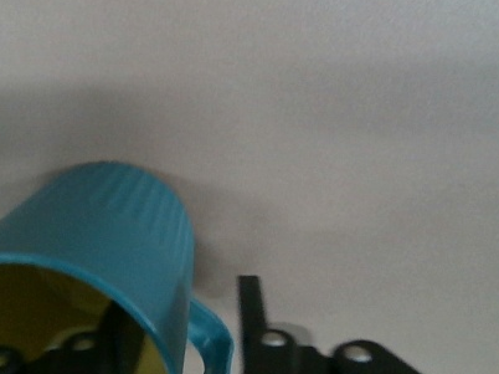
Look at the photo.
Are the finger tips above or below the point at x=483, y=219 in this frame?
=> below
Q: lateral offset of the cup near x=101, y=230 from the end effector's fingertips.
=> left: 0.03 m
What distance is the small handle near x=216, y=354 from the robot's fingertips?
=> 0.04 m
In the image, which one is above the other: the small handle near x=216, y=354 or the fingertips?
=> the fingertips
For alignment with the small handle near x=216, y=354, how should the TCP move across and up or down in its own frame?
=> right: 0.01 m / down: 0.03 m
